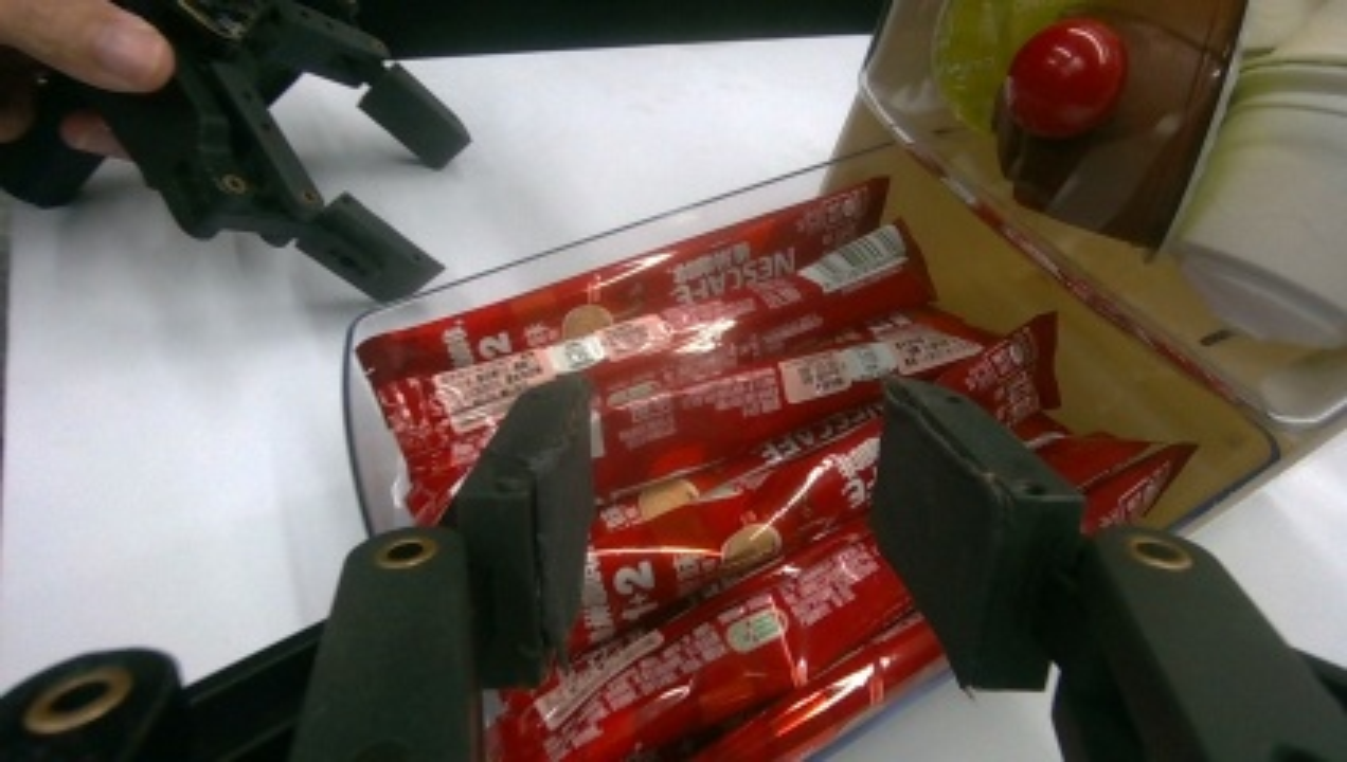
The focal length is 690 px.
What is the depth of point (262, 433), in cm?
19.7
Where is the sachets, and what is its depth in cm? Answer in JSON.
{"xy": [716, 334], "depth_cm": 16.6}
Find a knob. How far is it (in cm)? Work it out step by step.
Location: (1062, 71)
Opposite edges: (1030, 40), (1104, 114)
Size in the image = sqrt((1104 - 1030)^2 + (114 - 40)^2) = 105 px
Real size ≈ 1.7 cm
Distance = focal length * real size / size in the image = 690 * 1.7 / 105 = 11.2 cm
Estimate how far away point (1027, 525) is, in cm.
6.9
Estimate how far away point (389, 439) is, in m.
0.144
